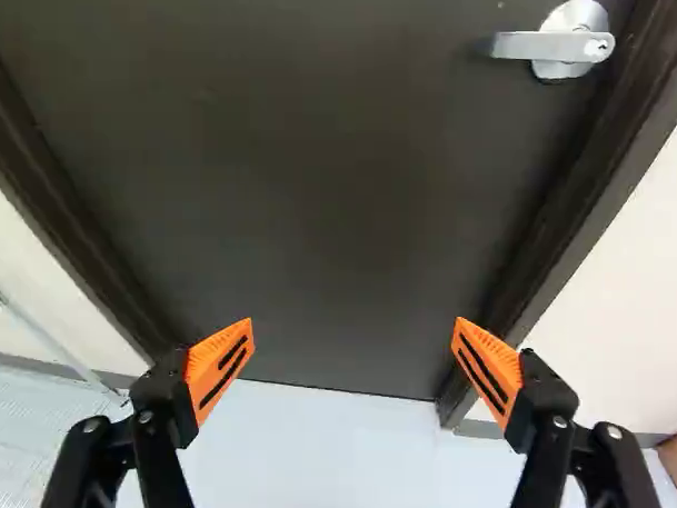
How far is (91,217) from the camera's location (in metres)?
0.639

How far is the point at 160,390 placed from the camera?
0.111m

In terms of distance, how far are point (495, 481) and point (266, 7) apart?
1.249 metres

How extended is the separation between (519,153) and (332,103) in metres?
0.304

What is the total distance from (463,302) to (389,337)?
236mm

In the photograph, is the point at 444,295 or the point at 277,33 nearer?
the point at 277,33

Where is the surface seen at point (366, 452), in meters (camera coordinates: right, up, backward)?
(0.091, -0.658, -0.842)

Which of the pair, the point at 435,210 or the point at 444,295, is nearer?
the point at 435,210

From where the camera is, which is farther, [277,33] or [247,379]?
[247,379]

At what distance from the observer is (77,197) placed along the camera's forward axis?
60.6 centimetres

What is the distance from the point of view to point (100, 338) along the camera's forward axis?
931 mm

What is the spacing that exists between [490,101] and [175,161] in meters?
0.546

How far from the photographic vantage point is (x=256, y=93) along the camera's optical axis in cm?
42.2

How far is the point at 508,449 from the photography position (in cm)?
82.3

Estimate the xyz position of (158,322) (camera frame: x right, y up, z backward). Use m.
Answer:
(-0.557, -0.214, -0.828)

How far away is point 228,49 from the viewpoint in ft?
1.285

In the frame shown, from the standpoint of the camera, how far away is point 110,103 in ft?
1.534
